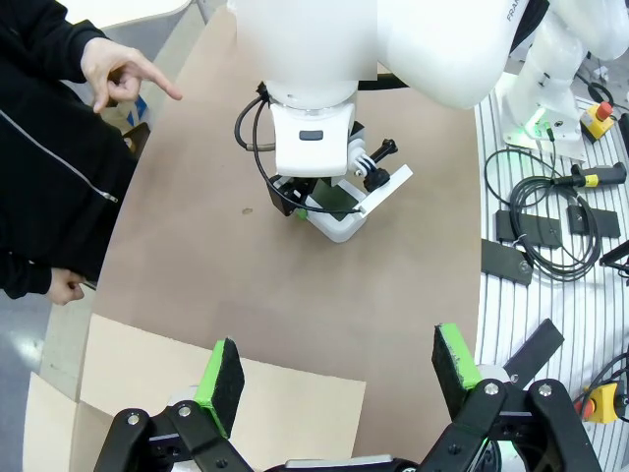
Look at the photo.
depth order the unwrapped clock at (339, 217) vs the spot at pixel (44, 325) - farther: the spot at pixel (44, 325)
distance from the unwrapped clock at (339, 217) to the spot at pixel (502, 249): 14 inches
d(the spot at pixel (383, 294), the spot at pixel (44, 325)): 74 inches
